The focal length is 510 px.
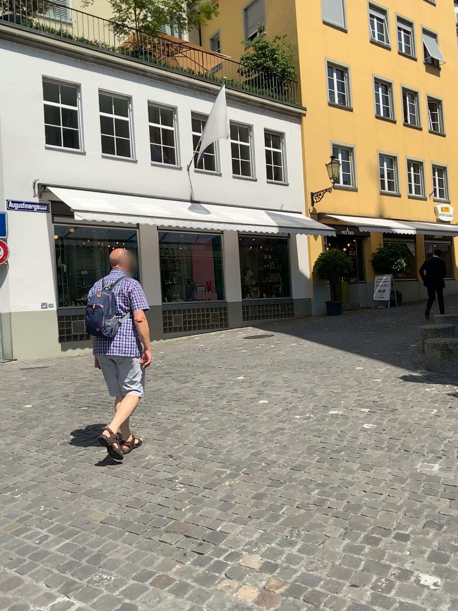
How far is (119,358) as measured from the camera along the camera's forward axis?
13.3 feet

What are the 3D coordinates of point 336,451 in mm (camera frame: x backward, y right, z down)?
(-3805, 796, 1102)

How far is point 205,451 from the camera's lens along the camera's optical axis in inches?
156

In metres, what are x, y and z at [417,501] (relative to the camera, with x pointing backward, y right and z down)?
(-2.98, 1.10, 1.16)

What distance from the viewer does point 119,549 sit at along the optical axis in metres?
2.61

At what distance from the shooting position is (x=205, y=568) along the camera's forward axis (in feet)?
7.91

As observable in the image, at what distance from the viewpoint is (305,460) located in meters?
3.65

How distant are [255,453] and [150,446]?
0.92 metres

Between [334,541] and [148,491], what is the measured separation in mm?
1297

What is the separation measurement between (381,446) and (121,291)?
2327mm

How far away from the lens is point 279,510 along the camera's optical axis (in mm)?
2926

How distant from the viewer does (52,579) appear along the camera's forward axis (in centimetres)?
239

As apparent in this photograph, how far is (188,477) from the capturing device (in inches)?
138

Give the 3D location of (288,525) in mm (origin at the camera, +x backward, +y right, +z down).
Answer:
(-2760, 318, 1200)

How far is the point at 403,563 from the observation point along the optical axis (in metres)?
2.36
